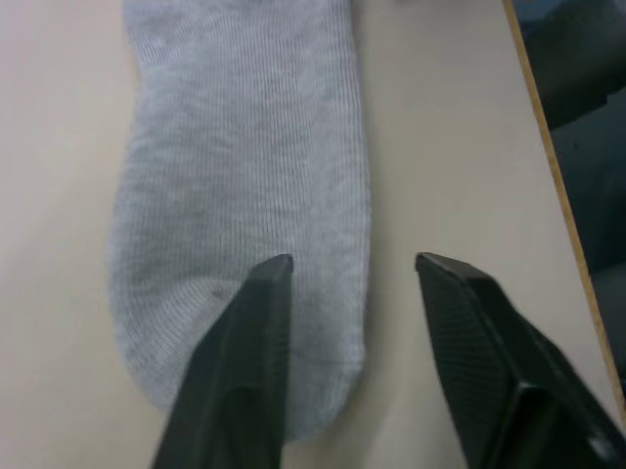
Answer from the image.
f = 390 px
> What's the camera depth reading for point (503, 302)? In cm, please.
6.8
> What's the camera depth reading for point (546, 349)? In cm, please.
6.1
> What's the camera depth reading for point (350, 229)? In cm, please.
10.3
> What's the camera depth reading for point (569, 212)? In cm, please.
13.2
